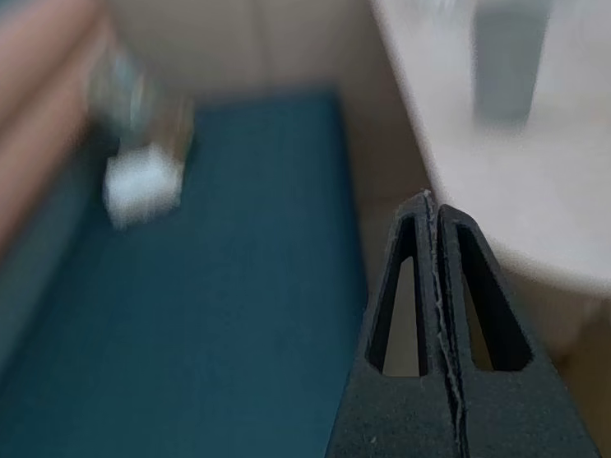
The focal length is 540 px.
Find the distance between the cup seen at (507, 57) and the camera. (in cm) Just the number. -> 49.5
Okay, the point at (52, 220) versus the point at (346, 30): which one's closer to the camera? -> point at (52, 220)
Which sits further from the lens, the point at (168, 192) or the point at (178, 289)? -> point at (168, 192)
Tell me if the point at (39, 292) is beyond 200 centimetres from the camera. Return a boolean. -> false
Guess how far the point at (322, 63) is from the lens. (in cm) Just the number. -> 147.7
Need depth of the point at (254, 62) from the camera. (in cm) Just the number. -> 147.8
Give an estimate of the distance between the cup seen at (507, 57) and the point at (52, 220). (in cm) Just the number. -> 79.4
